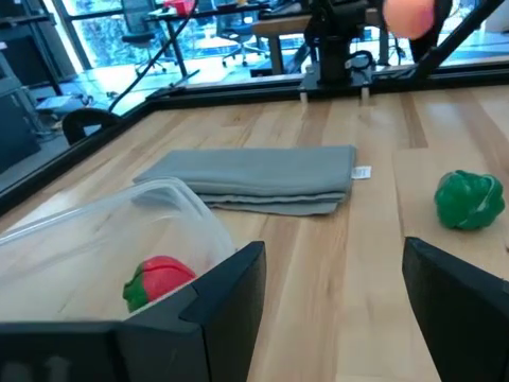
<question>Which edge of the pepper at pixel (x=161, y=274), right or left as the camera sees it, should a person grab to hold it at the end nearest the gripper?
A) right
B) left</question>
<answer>A)</answer>
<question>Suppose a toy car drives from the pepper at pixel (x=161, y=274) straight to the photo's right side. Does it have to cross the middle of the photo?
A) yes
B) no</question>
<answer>A)</answer>
